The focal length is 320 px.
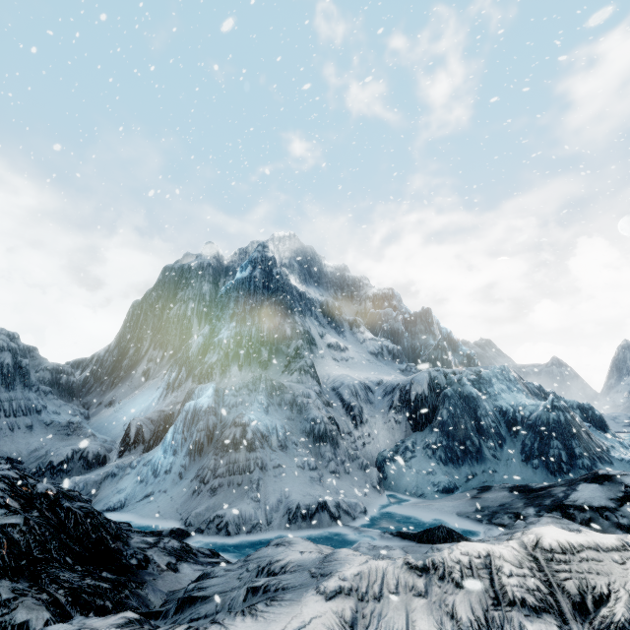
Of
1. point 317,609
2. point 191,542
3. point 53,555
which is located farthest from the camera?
point 191,542

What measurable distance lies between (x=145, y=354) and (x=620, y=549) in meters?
34.6

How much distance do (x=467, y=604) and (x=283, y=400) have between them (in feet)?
38.5

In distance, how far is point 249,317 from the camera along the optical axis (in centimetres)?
2561

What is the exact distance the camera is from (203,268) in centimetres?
3856

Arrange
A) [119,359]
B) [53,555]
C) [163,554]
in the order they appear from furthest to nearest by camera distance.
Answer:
[119,359] > [163,554] > [53,555]

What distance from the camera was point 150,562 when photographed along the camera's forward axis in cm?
485

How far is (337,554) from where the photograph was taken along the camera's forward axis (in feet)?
12.1

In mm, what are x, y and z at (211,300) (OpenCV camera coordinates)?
(-11858, -1630, 35969)

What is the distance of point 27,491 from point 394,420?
538 inches

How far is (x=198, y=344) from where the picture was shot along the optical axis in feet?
79.8

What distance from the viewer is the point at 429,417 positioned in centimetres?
1478

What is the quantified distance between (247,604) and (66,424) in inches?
824

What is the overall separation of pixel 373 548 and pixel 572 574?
4.64 metres

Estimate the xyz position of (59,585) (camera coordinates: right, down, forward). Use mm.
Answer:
(-2960, 3131, 3650)

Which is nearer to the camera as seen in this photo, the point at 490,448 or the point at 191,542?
the point at 191,542

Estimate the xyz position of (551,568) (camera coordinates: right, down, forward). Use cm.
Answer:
(214, 229, 285)

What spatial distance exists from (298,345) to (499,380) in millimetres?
11232

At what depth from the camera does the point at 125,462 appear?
14.0 m

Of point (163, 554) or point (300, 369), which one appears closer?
point (163, 554)

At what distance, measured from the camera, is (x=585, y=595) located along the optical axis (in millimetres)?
2574

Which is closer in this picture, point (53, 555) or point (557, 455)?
point (53, 555)

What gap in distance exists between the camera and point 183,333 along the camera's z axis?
3234cm
